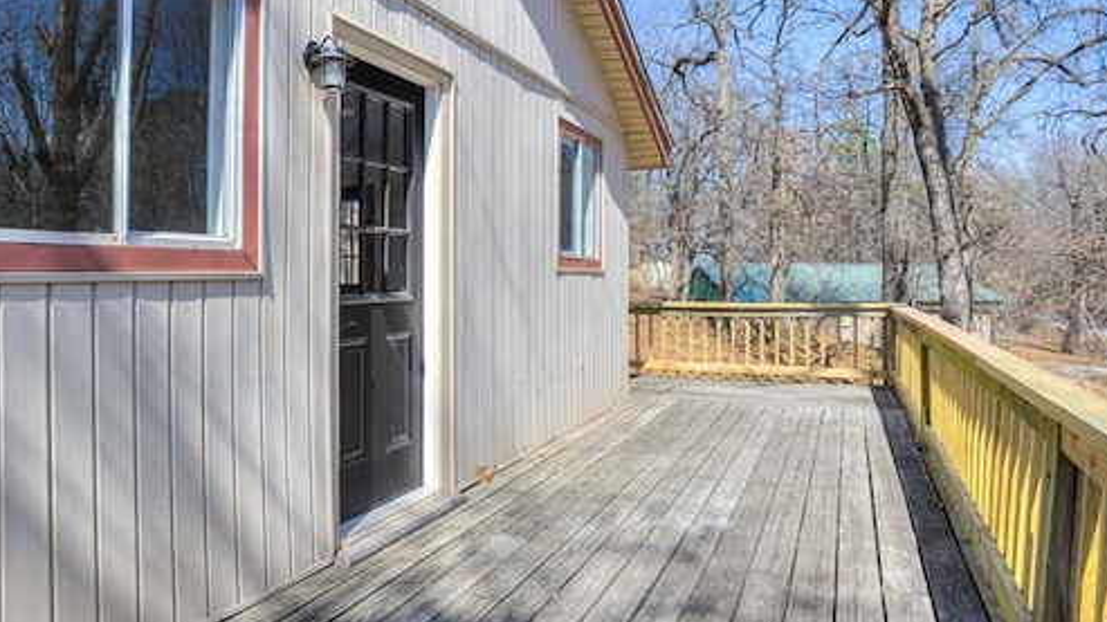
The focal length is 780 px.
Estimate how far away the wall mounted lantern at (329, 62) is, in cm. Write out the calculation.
Endpoints: (328, 34), (328, 90)
Actual span ≈ 21.2 cm
Span in the image = 90 - 34 = 56 px
Distance = focal length * actual span / span in the image = 780 * 21.2 / 56 = 295.3 cm
